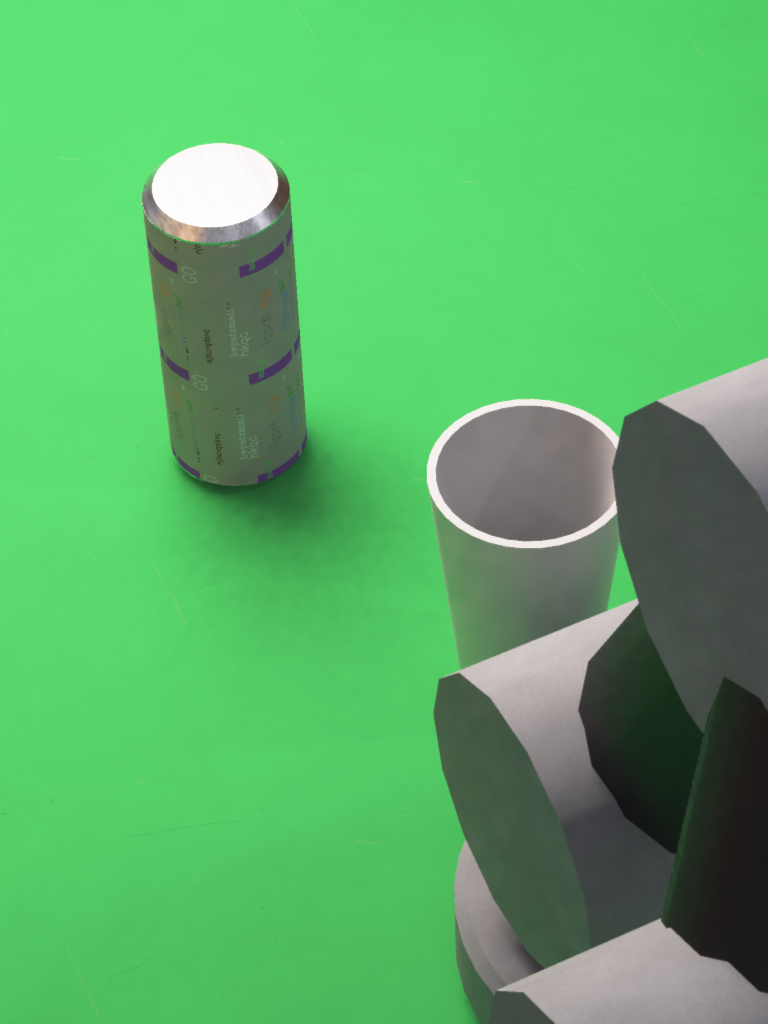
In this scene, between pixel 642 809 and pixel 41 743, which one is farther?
pixel 41 743

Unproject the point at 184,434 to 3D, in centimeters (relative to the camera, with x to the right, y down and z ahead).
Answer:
(-7.6, -2.9, 116.1)

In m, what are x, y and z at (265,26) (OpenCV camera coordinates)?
(-0.053, -0.216, 1.368)

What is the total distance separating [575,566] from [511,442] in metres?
0.062

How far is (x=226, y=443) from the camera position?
1154 mm

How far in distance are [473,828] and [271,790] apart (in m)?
0.123

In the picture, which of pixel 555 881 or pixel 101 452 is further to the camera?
pixel 101 452

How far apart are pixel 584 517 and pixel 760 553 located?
1.281 ft

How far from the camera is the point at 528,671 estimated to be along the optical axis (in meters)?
0.920

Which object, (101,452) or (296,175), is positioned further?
(296,175)

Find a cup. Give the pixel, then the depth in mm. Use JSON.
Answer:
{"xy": [523, 497], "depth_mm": 1081}

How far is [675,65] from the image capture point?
4.398 ft

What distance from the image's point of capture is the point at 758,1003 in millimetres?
709

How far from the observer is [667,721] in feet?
2.718

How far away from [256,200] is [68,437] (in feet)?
0.518

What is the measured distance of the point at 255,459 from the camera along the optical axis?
116.2 cm

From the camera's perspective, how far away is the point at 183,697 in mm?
1108

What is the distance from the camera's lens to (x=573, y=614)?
1.045m
